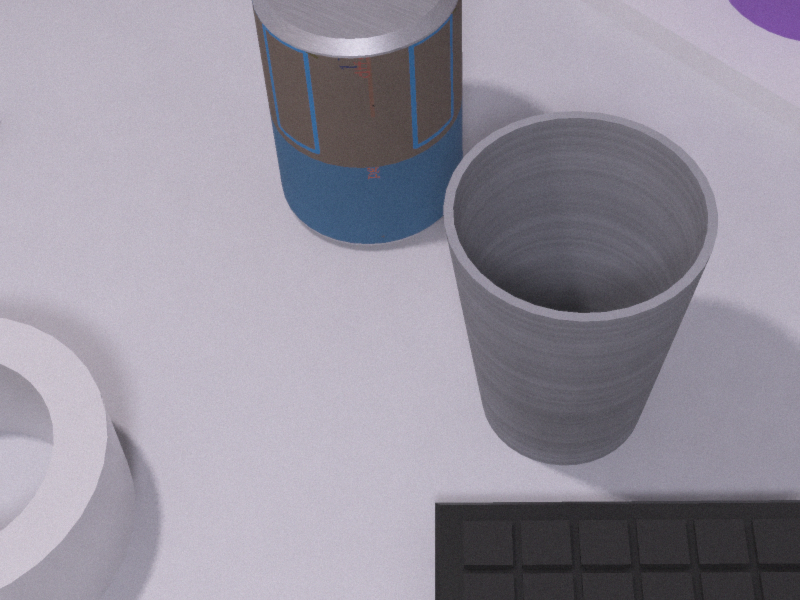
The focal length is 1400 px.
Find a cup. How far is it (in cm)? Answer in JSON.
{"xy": [577, 251], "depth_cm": 49.4}
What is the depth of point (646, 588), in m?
0.449
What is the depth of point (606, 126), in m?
0.451
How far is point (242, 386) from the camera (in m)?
0.521
